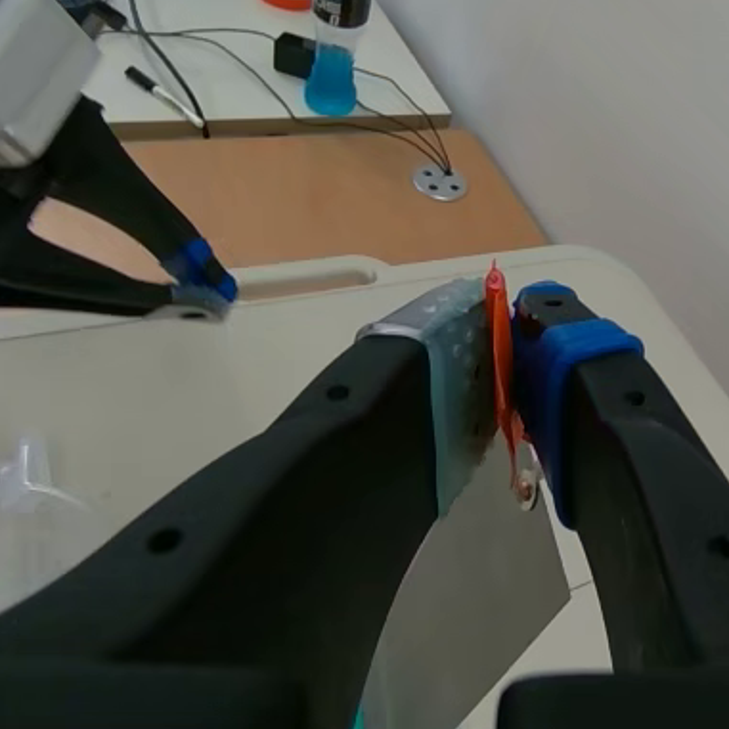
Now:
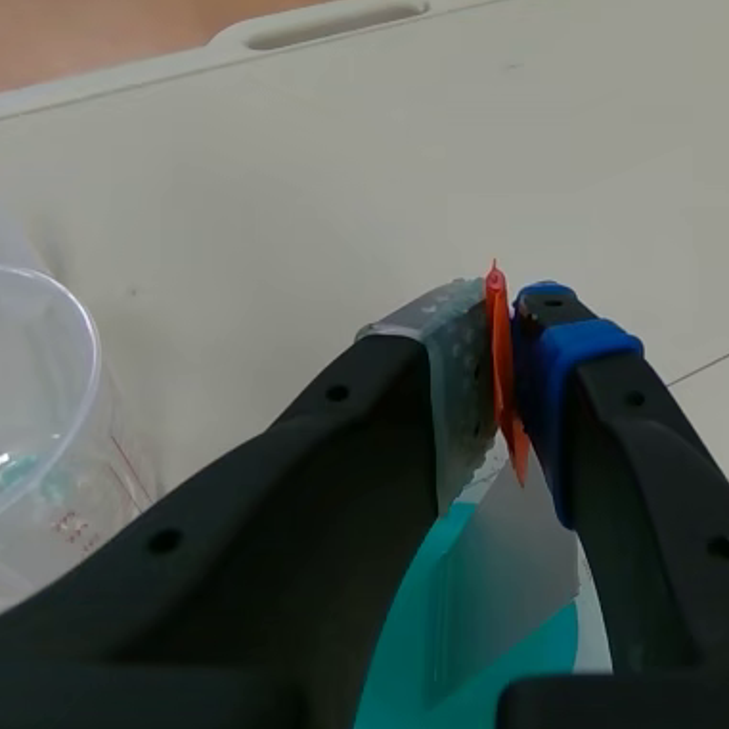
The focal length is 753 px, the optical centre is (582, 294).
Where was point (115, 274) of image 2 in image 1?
[100, 477]
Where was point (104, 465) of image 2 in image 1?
hidden
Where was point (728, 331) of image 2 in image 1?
[572, 570]
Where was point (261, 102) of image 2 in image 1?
[237, 344]
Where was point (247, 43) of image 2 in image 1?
hidden
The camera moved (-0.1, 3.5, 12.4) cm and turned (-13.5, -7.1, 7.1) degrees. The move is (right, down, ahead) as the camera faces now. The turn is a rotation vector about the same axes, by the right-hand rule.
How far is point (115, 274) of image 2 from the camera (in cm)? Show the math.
In image 1: (100, 477)
Lens distortion: too large to triangulate
Estimated depth ≈ 30.5 cm
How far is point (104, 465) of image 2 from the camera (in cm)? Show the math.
In image 1: hidden, so can't triangulate
Estimated depth ≈ 21.5 cm
